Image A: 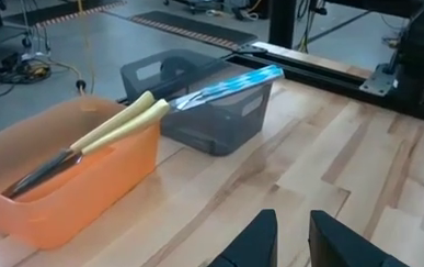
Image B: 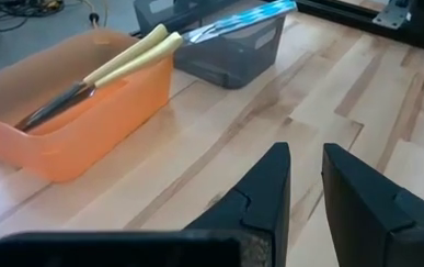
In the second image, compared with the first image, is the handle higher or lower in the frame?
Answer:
Higher
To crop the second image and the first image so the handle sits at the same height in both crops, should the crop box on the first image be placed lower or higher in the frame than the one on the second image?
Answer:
Lower
